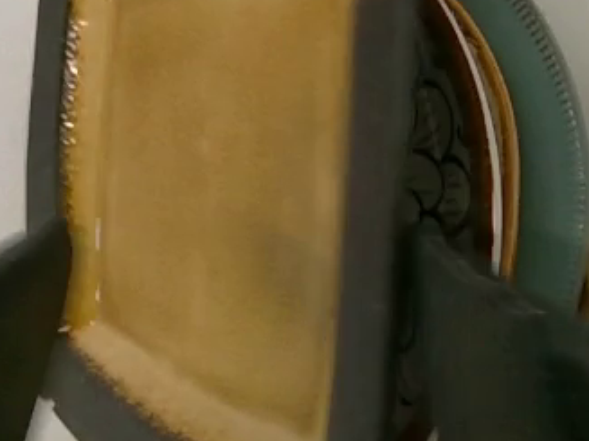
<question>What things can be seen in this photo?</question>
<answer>A square tan dish with a dark rim, several round plates, and dark gripper fingers</answer>
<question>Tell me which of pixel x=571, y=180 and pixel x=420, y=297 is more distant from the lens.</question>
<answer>pixel x=571, y=180</answer>
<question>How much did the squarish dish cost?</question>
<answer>Can't tell from the photo</answer>
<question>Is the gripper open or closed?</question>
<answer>Open, with its fingers apart</answer>
